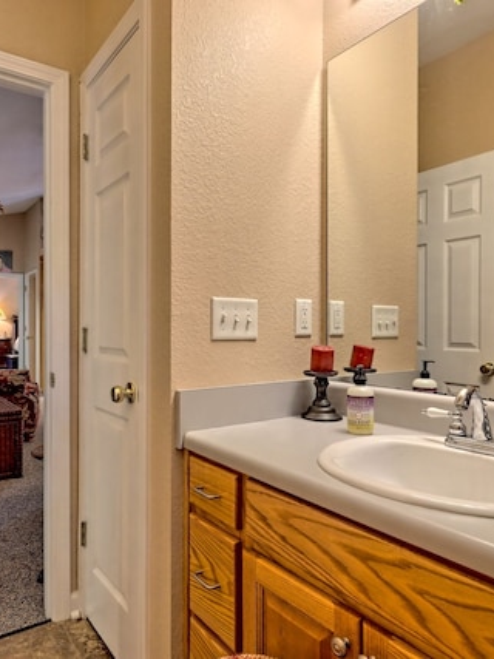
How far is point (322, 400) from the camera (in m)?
1.425
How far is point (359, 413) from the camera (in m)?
1.226
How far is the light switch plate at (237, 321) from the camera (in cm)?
138.8
